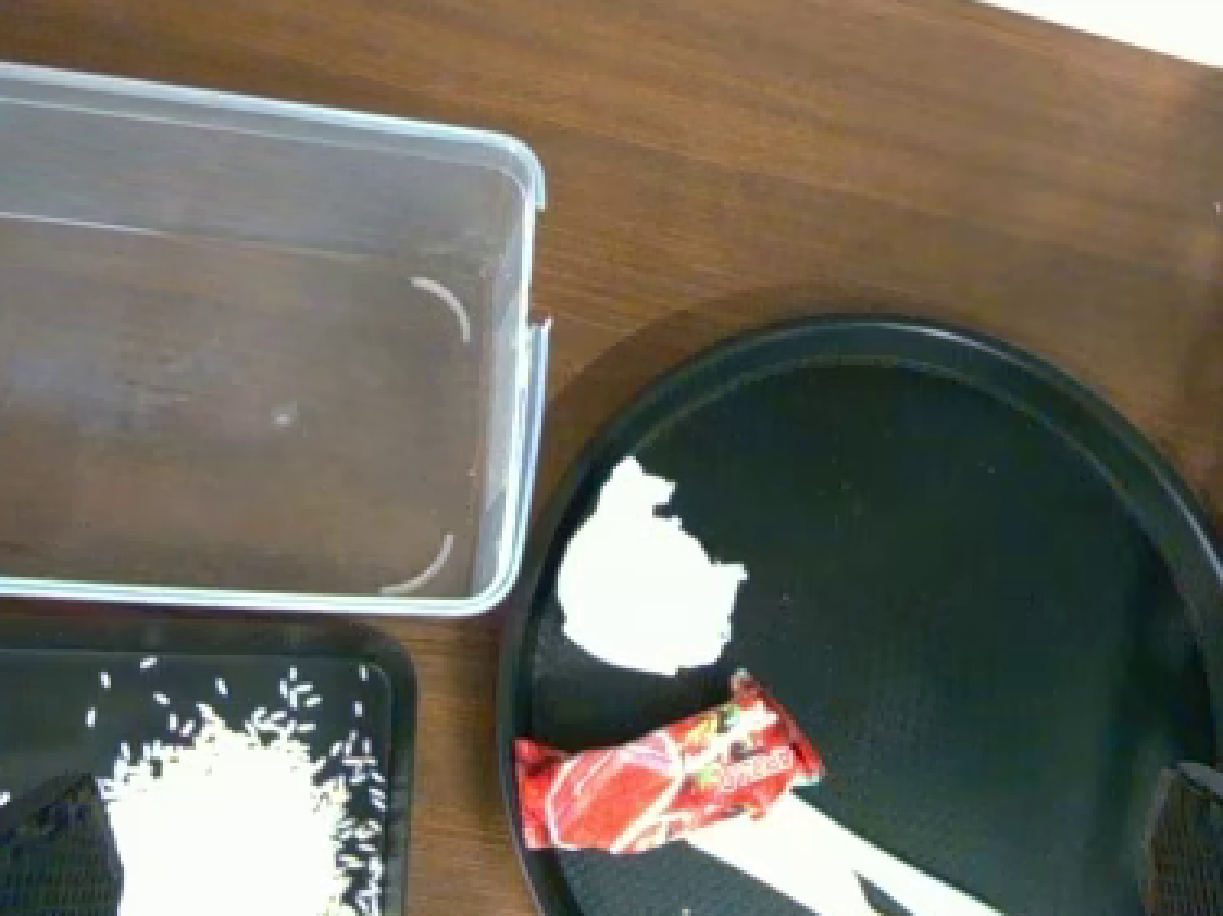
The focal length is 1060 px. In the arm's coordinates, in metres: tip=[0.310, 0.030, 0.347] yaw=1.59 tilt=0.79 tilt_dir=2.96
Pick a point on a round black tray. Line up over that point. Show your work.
Round black tray: pixel (996, 630)
Spot straight below the gripper: (469, 798)
Offset right in the image ≈ 0.242 m
Offset up in the image ≈ 0.077 m
Image right, in the arm's axes = (cos(yaw), sin(yaw)) = (cos(1.59), sin(1.59)) = (-0.019, 1.000)
Image up, in the arm's axes = (-sin(yaw), cos(yaw)) = (-1.000, -0.019)
Move = offset right · image right + offset up · image up = 0.242 · (-0.019, 1.000) + 0.077 · (-1.000, -0.019) = (-0.082, 0.241) m
Goal = tip + move = (0.310, 0.030) + (-0.082, 0.241) = (0.228, 0.271) m
Length of the move = √((-0.082)² + 0.241²) = 0.255 m
Already lined up (within 0.02 m)? 0.255 ≥ 0.02, so no
